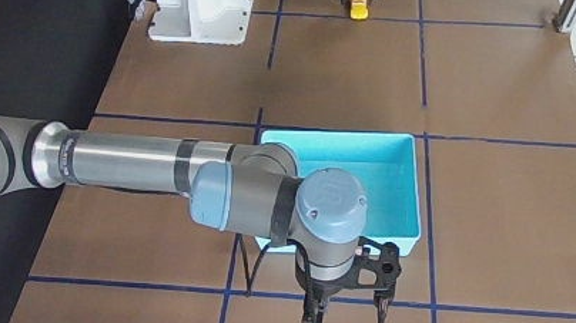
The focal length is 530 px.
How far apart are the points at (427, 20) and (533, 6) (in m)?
0.319
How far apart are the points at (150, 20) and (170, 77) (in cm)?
21.8
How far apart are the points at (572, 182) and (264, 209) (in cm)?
85.6
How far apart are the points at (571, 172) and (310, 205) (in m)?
0.854
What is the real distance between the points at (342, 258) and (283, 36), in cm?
93.5
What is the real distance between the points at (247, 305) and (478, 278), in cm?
45.4
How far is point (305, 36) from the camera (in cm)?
143.3
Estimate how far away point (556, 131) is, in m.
1.248
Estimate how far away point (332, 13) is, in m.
1.485
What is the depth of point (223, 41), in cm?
141.0
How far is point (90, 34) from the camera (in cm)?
142.7
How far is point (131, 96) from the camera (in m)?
1.308
